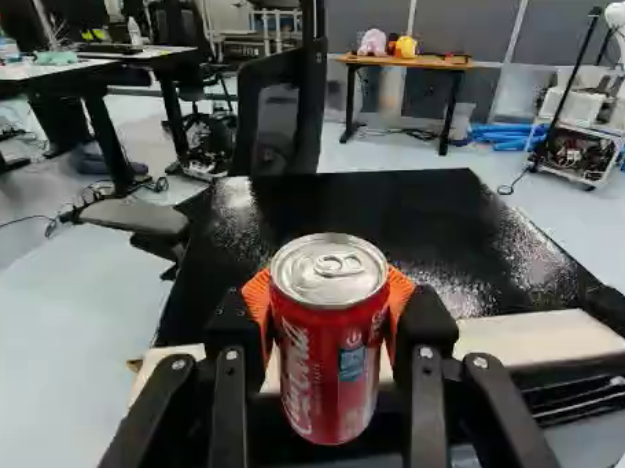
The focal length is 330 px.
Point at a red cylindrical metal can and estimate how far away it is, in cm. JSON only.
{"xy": [330, 288], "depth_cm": 14.7}
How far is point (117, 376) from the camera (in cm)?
108.5
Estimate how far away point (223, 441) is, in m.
0.094
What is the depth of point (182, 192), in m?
2.155
